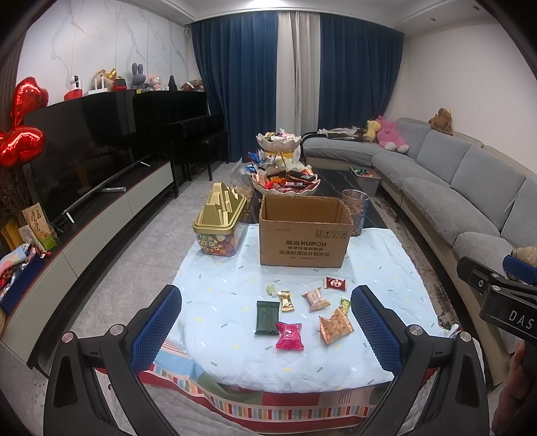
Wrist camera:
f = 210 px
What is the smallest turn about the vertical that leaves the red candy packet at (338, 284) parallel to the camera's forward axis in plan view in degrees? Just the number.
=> 69
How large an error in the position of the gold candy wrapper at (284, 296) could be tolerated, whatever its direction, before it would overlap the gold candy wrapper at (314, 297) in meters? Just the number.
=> 0.03
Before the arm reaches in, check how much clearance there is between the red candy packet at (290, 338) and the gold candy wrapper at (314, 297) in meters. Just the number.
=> 0.04
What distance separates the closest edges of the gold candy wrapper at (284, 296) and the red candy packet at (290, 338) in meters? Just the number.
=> 0.04
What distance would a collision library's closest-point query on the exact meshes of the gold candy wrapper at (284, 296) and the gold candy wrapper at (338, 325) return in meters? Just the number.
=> 0.07
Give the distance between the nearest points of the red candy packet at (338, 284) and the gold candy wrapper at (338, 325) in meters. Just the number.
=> 0.08
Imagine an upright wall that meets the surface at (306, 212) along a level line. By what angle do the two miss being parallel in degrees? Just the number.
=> 2
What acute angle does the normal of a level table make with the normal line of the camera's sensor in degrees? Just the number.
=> 59
